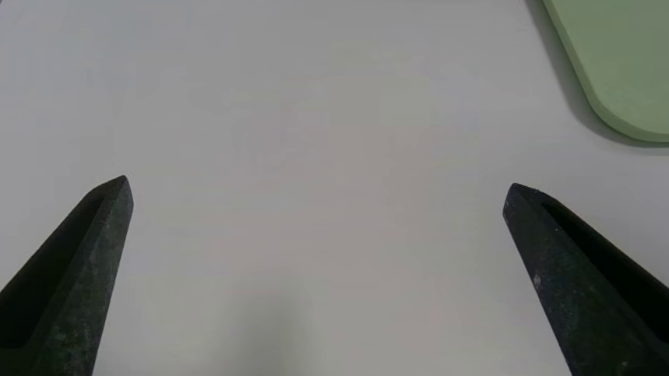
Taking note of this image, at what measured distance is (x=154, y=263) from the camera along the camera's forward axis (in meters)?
0.255

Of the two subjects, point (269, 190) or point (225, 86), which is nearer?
point (269, 190)

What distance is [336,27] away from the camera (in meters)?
0.381

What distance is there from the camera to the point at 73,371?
0.257 ft

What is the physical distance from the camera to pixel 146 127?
312 millimetres

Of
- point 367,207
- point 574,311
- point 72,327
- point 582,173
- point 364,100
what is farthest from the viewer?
point 364,100

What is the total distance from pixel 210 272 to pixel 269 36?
194 mm

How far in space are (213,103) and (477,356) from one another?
218 mm

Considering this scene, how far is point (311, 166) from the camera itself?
30.0 centimetres

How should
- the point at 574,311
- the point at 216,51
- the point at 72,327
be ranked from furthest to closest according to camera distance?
the point at 216,51, the point at 574,311, the point at 72,327

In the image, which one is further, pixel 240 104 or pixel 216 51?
pixel 216 51

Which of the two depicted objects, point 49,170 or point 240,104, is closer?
point 49,170

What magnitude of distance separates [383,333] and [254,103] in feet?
0.561

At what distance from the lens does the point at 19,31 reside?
364 millimetres

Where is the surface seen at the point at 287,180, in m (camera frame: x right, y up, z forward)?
(-0.028, 0.004, 0.292)

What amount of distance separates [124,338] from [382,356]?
0.124m

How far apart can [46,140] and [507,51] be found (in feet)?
1.043

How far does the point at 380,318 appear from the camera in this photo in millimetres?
246

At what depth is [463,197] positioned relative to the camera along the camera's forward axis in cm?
29.3

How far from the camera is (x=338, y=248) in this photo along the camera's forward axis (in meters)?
0.268

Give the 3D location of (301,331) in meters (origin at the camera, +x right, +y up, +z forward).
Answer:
(-0.017, -0.069, 0.239)

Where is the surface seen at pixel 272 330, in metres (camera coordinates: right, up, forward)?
(-0.030, -0.069, 0.238)

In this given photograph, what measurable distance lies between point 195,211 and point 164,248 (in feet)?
0.091
